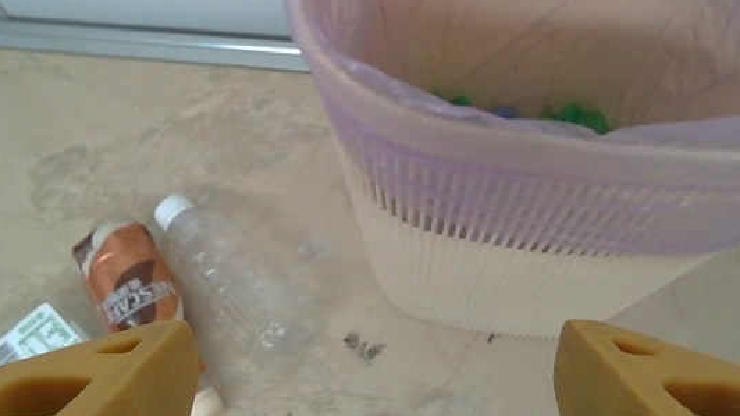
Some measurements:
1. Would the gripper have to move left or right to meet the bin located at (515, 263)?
right
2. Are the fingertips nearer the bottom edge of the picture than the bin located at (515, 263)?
yes
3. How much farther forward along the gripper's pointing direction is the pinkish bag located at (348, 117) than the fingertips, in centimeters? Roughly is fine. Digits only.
12
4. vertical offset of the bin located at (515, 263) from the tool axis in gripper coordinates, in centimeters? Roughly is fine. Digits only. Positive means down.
10
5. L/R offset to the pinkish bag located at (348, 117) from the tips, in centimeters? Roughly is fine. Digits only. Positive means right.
-1
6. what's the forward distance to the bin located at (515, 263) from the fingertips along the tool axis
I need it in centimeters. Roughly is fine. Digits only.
14
